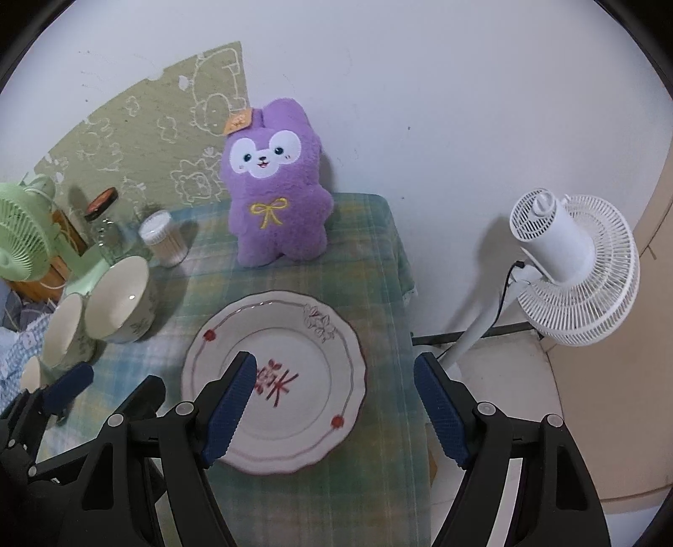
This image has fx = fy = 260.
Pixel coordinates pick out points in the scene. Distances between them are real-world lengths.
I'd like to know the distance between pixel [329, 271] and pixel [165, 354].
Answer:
It's about 9.0 in.
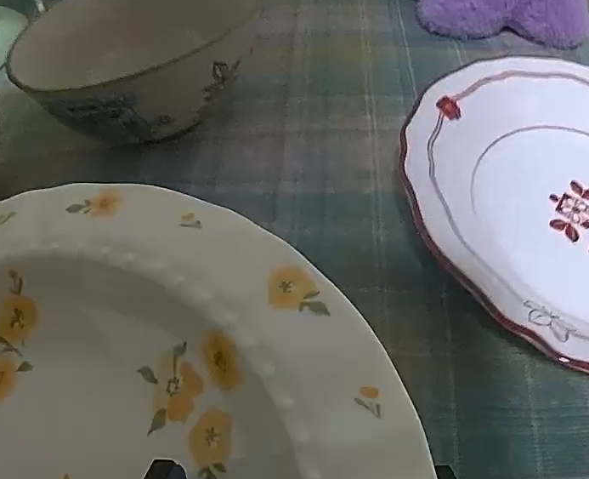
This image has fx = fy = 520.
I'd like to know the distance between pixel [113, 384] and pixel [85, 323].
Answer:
It's about 0.7 in.
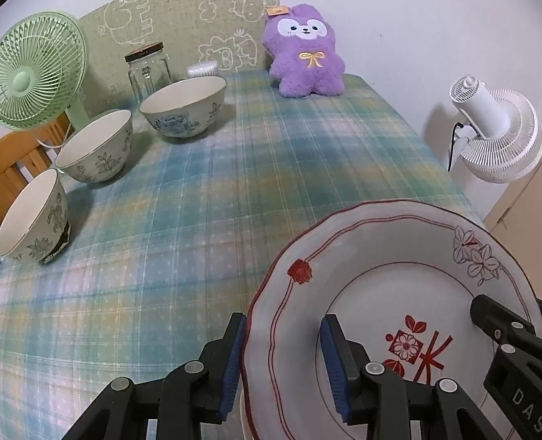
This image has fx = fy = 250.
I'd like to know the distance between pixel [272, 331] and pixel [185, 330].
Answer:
It's about 4.1 in.
